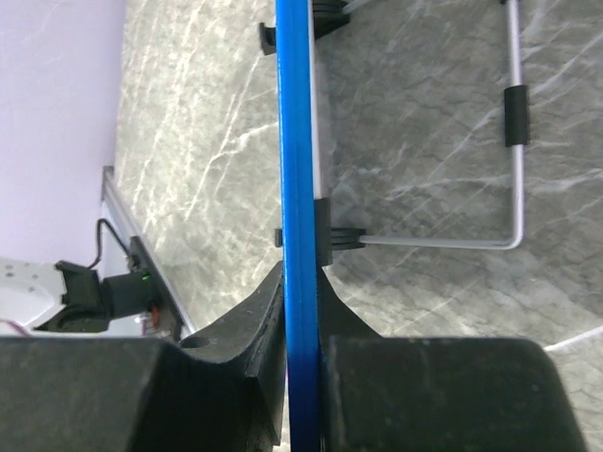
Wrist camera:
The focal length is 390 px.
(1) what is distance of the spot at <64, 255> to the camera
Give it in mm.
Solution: 817 mm.
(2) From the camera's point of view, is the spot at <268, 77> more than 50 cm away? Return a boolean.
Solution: False
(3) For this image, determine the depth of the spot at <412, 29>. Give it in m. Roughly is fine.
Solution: It's 0.21 m away.
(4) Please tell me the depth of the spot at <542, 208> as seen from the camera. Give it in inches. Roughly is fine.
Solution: 7 in from the camera.
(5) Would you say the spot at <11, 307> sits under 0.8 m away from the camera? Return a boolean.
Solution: True
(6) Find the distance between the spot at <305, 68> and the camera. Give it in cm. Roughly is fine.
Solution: The spot at <305, 68> sits about 6 cm away.
